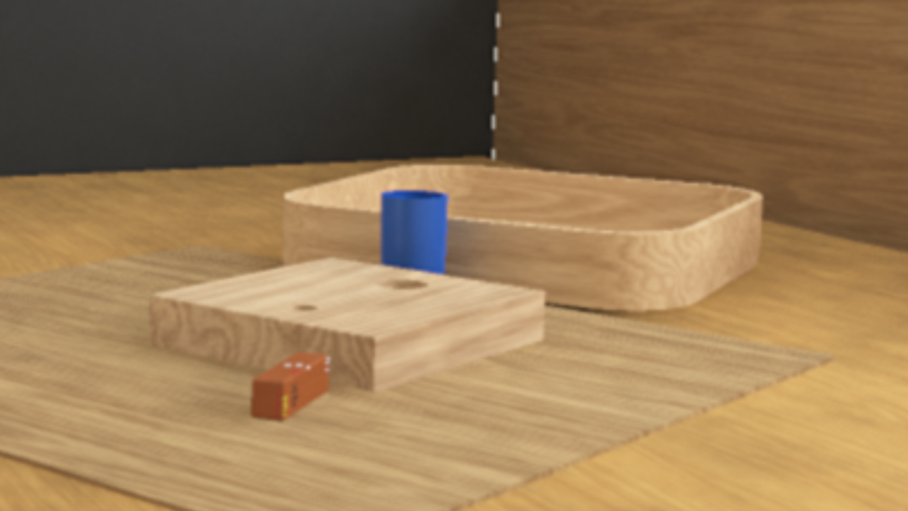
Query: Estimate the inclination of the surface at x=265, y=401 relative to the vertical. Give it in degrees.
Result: 0°
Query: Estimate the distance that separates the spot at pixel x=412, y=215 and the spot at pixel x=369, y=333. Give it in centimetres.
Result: 19 cm
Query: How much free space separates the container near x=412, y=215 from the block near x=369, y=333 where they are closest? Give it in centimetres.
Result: 2 cm
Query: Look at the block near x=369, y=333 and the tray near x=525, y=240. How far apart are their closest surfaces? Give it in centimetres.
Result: 6 cm
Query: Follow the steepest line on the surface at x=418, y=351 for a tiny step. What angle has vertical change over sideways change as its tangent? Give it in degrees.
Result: 90°
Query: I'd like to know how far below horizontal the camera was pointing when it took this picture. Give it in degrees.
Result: 10°
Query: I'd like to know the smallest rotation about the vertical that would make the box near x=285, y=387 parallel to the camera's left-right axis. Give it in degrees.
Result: 74°
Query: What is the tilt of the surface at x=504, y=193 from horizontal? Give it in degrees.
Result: 90°
